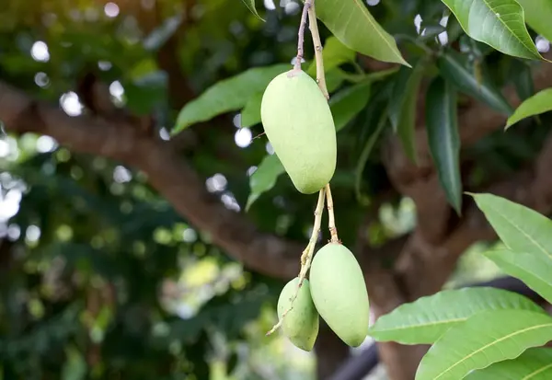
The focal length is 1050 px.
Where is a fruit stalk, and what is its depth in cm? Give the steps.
Pixel: (306, 257)
Endpoints: (270, 334), (325, 192)
Span in the image = √((325 − 270)² + (334 − 192)²) = 152 px
Actual span ≈ 14.0 cm
Distance = focal length × actual span ÷ span in the image = 1050 × 14.0 ÷ 152 = 96.7 cm
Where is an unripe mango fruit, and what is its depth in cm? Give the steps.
Pixel: (300, 130)
Endpoints: (284, 73), (317, 190)
Span in the image = √((317 − 284)² + (190 − 73)²) = 122 px
Actual span ≈ 10.5 cm
Distance = focal length × actual span ÷ span in the image = 1050 × 10.5 ÷ 122 = 90.4 cm
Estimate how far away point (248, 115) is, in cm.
133.8
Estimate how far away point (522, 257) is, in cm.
129.1
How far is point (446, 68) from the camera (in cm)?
145.4
